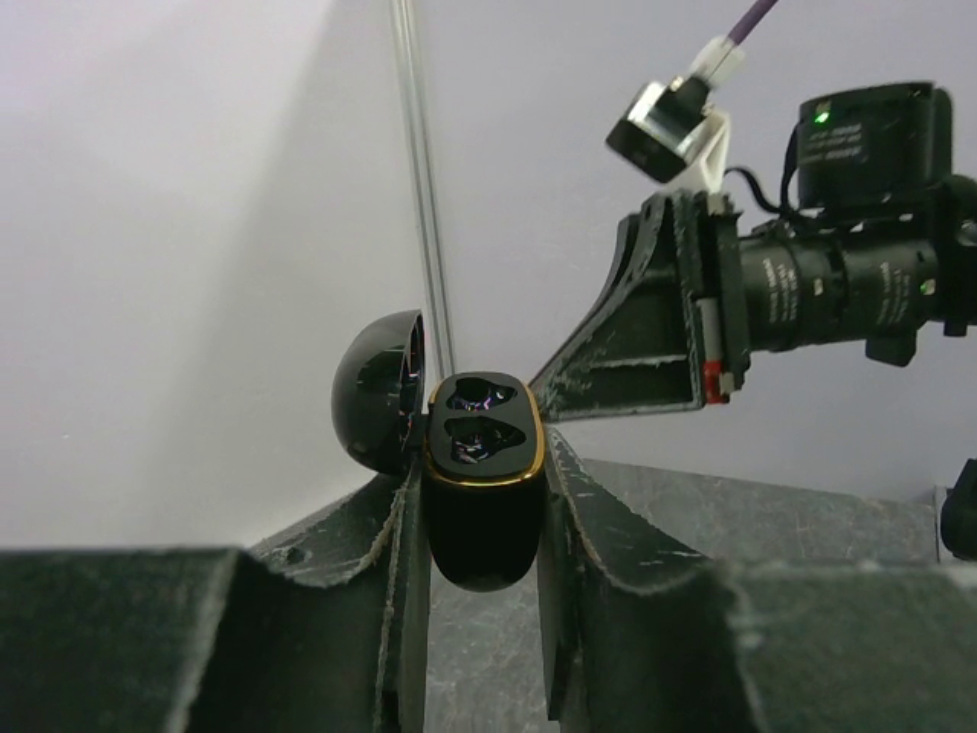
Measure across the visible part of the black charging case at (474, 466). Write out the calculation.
Actual size ≈ 5.5 cm
Edge pixels: (366, 329), (537, 546)
Size in pixels = sqrt((537 - 366)^2 + (546 - 329)^2) = 276 px
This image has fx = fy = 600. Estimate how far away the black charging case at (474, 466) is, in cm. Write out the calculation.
Depth = focal length * actual size / size in pixels = 600 * 5.5 / 276 = 12.0 cm
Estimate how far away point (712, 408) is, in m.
0.833
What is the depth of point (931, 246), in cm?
28.5
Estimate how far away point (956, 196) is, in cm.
28.5
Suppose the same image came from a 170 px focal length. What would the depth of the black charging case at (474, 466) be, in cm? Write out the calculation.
Depth = focal length * actual size / size in pixels = 170 * 5.5 / 276 = 3.4 cm
